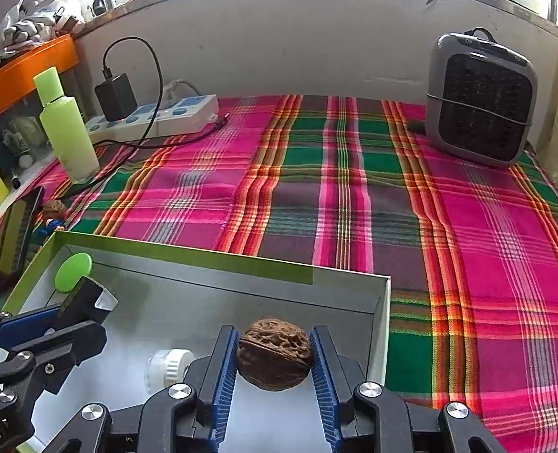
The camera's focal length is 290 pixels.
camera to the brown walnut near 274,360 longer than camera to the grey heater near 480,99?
No.
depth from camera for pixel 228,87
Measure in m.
0.494 m.
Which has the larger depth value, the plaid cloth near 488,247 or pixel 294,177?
Pixel 294,177.
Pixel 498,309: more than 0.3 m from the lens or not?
No.
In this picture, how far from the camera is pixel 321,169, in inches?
10.2 in.
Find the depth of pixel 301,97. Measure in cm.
40.3 cm.
